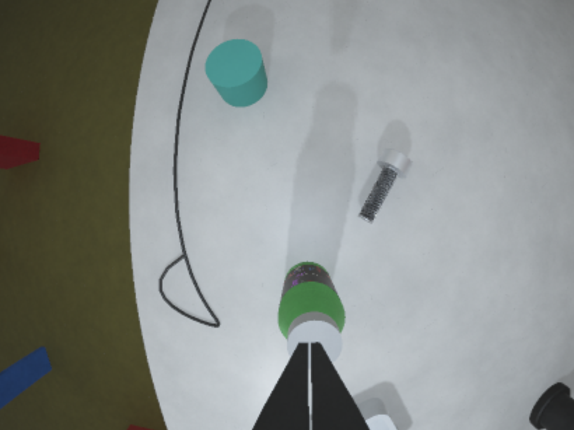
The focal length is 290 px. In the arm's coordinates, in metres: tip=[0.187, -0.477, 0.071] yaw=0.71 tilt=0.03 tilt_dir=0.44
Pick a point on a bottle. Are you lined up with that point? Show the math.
Bottle: at (314, 308)
Spot straight below the gripper: (308, 329)
Gap right in the image ≈ 0.005 m
Gap up in the image ≈ 0.005 m
Image right, in the arm's axes = (cos(yaw), sin(yaw)) = (cos(0.71), sin(0.71)) = (0.758, 0.652)
Image up, in the arm's axes = (-sin(yaw), cos(yaw)) = (-0.652, 0.758)
Move = gap right × image right + gap up × image up = 0.005 × (0.758, 0.652) + 0.005 × (-0.652, 0.758) = (0.001, 0.007) m
New position = tip + move = (0.187, -0.477) + (0.001, 0.007) = (0.188, -0.470) m
Length of the move = √(0.001² + 0.007²) = 0.007 m
Lined up (within 0.02 m)? 0.007 < 0.02, so yes
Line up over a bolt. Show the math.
Bolt: at (391, 170)
Spot straight below the gripper: (308, 329)
Gap right in the image ≈ 0.077 m
Gap up in the image ≈ 0.097 m
Image right, in the arm's axes = (cos(yaw), sin(yaw)) = (cos(0.71), sin(0.71)) = (0.758, 0.652)
Image up, in the arm's axes = (-sin(yaw), cos(yaw)) = (-0.652, 0.758)
Move = gap right × image right + gap up × image up = 0.077 × (0.758, 0.652) + 0.097 × (-0.652, 0.758) = (-0.005, 0.124) m
New position = tip + move = (0.187, -0.477) + (-0.005, 0.124) = (0.182, -0.353) m
Length of the move = √((-0.005)² + 0.124²) = 0.124 m
Lined up before moving (within 0.02 m)? 0.124 ≥ 0.02, so no
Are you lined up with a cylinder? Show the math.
Cylinder: at (237, 72)
Spot straight below the gripper: (308, 329)
Gap right in the image ≈ -0.054 m
Gap up in the image ≈ 0.176 m
Image right, in the arm's axes = (cos(yaw), sin(yaw)) = (cos(0.71), sin(0.71)) = (0.758, 0.652)
Image up, in the arm's axes = (-sin(yaw), cos(yaw)) = (-0.652, 0.758)
Move = gap right × image right + gap up × image up = -0.054 × (0.758, 0.652) + 0.176 × (-0.652, 0.758) = (-0.156, 0.098) m
New position = tip + move = (0.187, -0.477) + (-0.156, 0.098) = (0.031, -0.379) m
Length of the move = √((-0.156)² + 0.098²) = 0.184 m
Lined up (within 0.02 m)? 0.184 ≥ 0.02, so no
